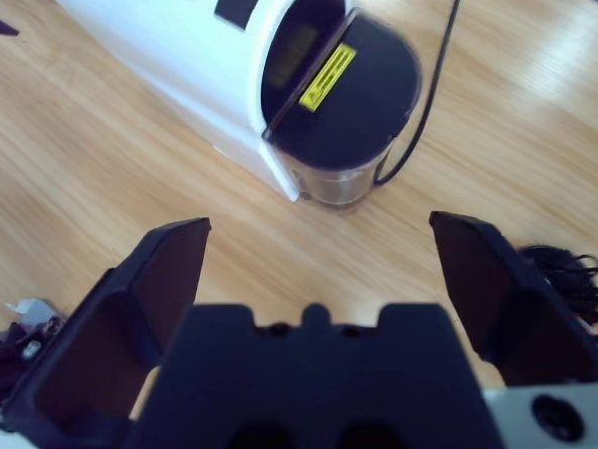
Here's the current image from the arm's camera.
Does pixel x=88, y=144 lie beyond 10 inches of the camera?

yes

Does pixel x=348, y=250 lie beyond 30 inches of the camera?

no

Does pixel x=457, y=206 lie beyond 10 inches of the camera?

yes

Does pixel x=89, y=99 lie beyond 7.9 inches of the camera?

yes

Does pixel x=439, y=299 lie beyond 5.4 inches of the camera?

yes

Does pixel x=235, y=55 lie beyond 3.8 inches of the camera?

yes

